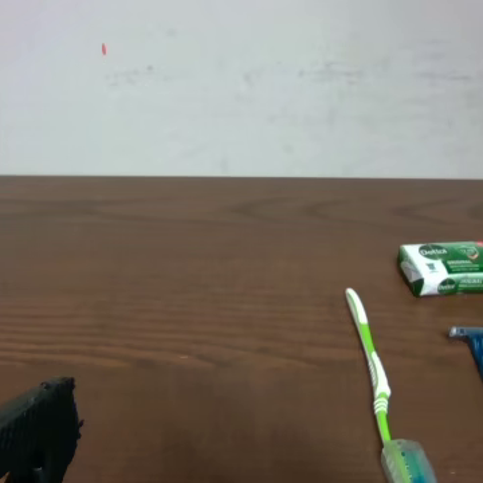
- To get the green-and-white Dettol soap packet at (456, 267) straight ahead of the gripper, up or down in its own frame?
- It's down in the gripper's frame.
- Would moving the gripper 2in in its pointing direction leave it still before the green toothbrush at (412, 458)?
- yes
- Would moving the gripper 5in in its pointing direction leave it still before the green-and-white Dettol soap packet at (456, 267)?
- yes
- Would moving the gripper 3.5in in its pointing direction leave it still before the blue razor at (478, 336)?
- yes
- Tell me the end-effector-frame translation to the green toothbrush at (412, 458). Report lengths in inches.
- Go 3.1in to the right, 5.8in down and 3.9in forward.
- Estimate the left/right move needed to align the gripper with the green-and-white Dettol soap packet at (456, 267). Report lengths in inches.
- Probably 6.3in to the right.
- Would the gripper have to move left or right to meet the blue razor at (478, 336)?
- Right, judging by the image.
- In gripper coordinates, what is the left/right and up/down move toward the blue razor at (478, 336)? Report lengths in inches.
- Aligning the claw with the blue razor at (478, 336) in the gripper's own frame takes 6.2in to the right and 5.6in down.
